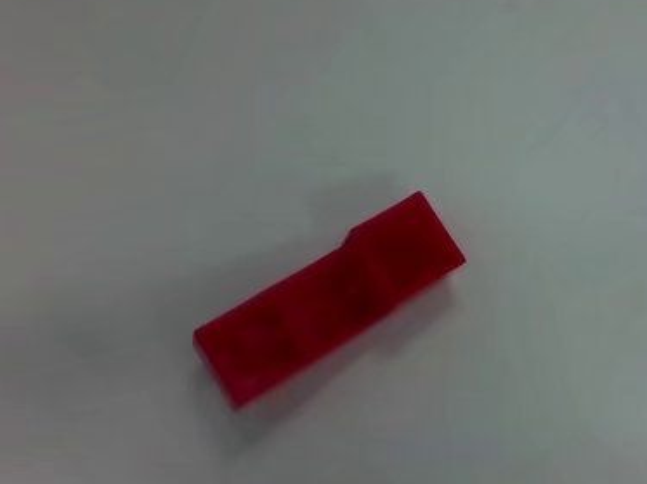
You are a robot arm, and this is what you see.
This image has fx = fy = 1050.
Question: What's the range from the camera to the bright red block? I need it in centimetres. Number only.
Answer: 18.9

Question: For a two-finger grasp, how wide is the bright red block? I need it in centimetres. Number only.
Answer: 1.5

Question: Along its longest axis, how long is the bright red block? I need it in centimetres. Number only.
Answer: 4.8

